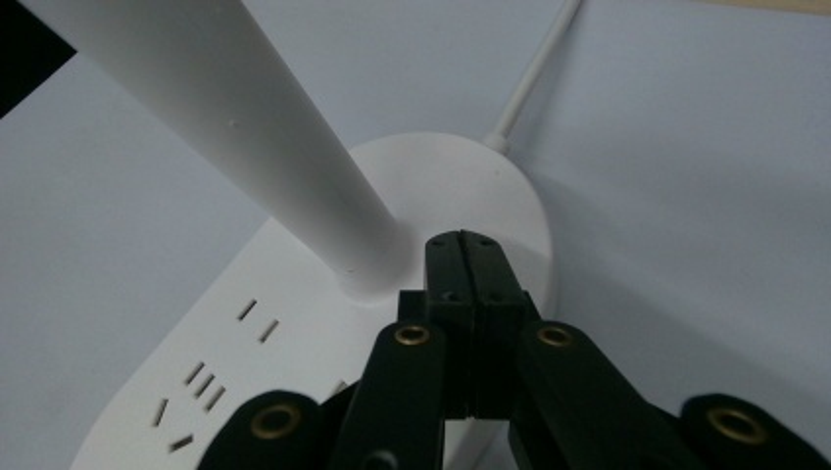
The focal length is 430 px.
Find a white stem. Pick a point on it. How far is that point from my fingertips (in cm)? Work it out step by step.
Where the fingertips would meet: pixel (448, 259), depth ≈ 11.2 cm
White stem: pixel (185, 51), depth ≈ 5.9 cm
Forward = object depth - fingertip depth = 5.9 - 11.2 = -5.3 cm
Right of the fingertips ≈ -4.1 cm
Down from the fingertips ≈ -3.2 cm
Straight-line distance = √(forward² + right² + down²) = √((-5.3)² + (-4.1)² + (-3.2)²) = 7.4 cm
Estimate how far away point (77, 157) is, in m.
0.29
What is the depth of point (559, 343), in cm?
6.7
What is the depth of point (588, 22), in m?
0.19
